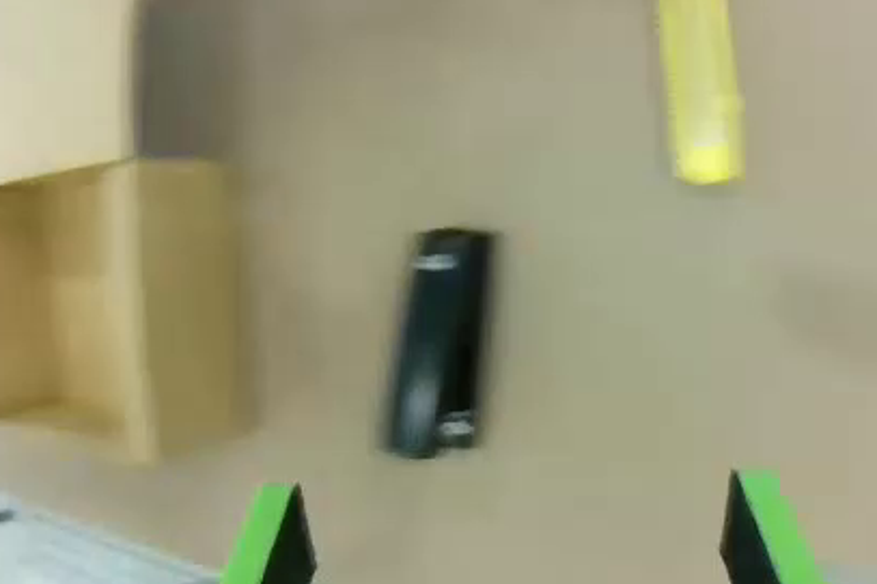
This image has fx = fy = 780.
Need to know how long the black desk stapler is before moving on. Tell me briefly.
That's around 115 mm.
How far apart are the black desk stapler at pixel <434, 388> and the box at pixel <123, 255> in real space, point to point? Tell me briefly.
approx 199 mm
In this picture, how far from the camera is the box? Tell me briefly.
It's about 413 mm away.
